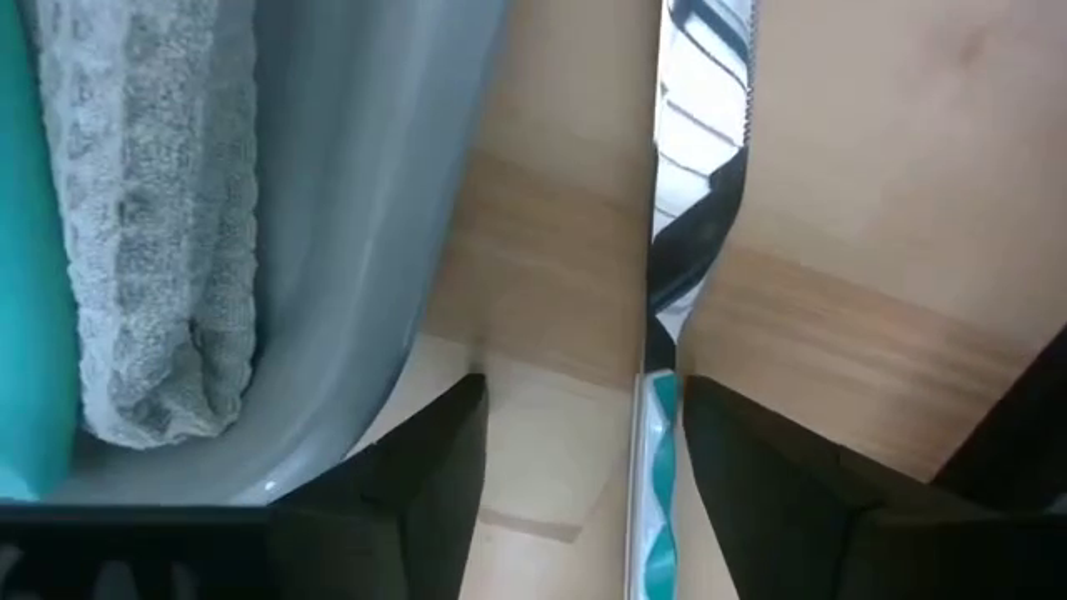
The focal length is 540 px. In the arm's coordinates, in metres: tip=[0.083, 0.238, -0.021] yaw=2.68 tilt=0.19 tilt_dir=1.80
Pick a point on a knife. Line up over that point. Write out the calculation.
Knife: pixel (669, 415)
Where the gripper would land: (587, 395)
Error right in the image: about 0.013 m
Error up in the image: about 0.002 m
Image right, in the arm's axes = (cos(yaw), sin(yaw)) = (cos(2.68), sin(2.68)) = (-0.895, 0.445)
Image up, in the arm's axes = (-sin(yaw), cos(yaw)) = (-0.445, -0.895)
Move = error right * image right + error up * image up = 0.013 * (-0.895, 0.445) + 0.002 * (-0.445, -0.895) = (-0.013, 0.004) m
New position = tip + move = (0.083, 0.238) + (-0.013, 0.004) = (0.070, 0.242) m
Length of the move = sqrt((-0.013)^2 + 0.004^2) = 0.014 m
Lined up before the move (within 0.02 m)? 0.014 < 0.02, so yes
